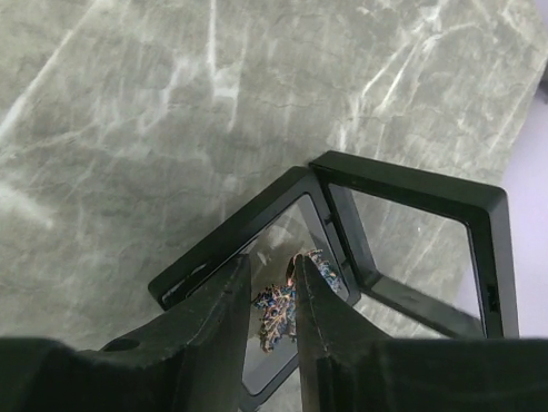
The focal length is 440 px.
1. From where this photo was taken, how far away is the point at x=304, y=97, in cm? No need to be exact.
16
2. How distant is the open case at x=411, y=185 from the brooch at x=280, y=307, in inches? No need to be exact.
3
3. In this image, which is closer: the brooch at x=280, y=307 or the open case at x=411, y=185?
open case
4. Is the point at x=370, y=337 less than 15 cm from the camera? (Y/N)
Y
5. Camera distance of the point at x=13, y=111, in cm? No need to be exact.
10
